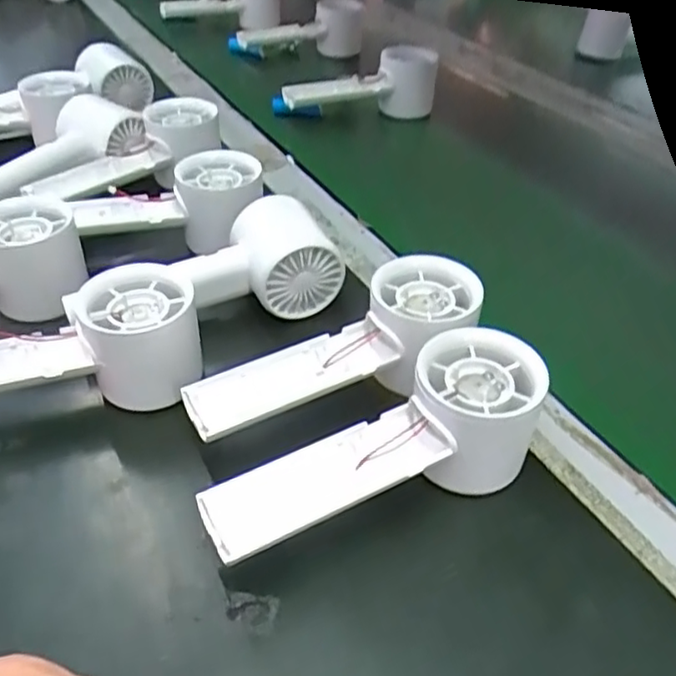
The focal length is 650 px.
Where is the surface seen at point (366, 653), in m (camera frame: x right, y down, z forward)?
(0.011, 0.119, 0.247)

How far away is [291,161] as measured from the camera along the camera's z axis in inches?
23.07

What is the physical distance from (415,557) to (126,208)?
1.000 feet

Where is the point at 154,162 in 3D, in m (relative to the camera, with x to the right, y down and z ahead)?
(-0.142, -0.136, 0.508)

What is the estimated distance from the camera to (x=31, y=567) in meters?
0.272

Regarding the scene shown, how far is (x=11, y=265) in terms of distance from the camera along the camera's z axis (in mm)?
375

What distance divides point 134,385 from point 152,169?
22.4 centimetres

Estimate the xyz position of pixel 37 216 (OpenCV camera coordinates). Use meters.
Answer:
(-0.178, -0.072, 0.389)

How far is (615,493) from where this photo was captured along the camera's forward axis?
0.310 metres

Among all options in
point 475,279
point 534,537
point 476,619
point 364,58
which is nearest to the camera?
point 476,619

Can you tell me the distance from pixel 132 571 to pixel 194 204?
0.243 metres

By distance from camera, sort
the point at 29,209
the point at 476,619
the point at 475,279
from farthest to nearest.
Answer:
the point at 29,209
the point at 475,279
the point at 476,619

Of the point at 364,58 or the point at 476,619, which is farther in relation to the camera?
the point at 364,58

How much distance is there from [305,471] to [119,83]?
0.457 m

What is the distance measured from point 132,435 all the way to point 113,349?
4.9cm

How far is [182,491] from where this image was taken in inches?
12.17

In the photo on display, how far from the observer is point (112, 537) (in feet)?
0.933

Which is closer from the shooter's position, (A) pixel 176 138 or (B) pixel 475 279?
(B) pixel 475 279

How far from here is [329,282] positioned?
0.392m

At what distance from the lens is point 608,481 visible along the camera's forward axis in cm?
31.7

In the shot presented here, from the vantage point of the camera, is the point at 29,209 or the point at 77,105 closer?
the point at 29,209

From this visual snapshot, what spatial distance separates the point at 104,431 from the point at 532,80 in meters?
0.627

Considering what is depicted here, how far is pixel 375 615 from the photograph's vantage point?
258 mm
